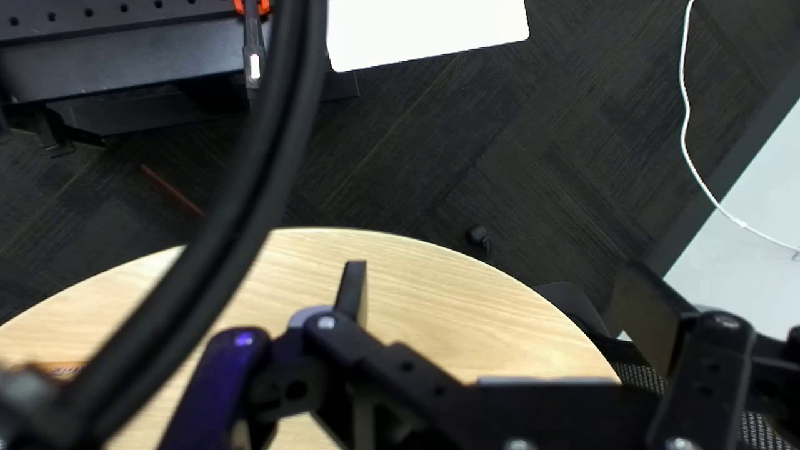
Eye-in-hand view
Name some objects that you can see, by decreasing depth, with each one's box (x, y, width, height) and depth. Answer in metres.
1. black plastic part: [465, 225, 28, 39]; 1.271 m
2. white board: [665, 102, 135, 237]; 1.267 m
3. white board: [328, 0, 201, 72]; 0.422 m
4. black plastic part: [34, 108, 33, 43]; 0.405 m
5. black plastic part: [242, 0, 24, 108]; 0.366 m

